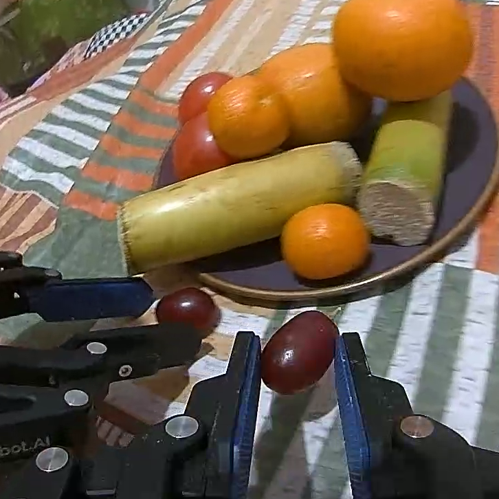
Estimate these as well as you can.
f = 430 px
To be at the small dark red fruit at pixel <299, 351>, must the dark plate at pixel <253, 273> go farther from the camera or closer to it?
=> closer
which way does the dark plate at pixel <253, 273> move in the image to get to the small dark red fruit at pixel <299, 351>, up or down?
=> down
Would a 3 cm gap between the fingers be wide enough for the small dark red fruit at pixel <299, 351>?
=> yes
